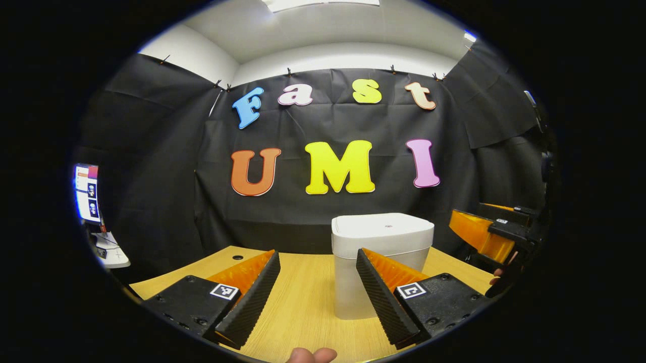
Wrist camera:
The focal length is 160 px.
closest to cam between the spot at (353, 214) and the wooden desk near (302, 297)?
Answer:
The closer one is the wooden desk near (302, 297).
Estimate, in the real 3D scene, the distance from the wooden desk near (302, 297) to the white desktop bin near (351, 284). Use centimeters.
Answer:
It's about 24.8 cm.
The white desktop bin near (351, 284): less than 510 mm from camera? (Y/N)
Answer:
Y
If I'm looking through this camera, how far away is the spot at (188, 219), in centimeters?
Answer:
Close to 71.3 cm.
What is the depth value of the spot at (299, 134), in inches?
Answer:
Maybe 34.7 in.
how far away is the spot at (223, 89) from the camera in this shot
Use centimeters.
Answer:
Somewhere near 95.5 cm.
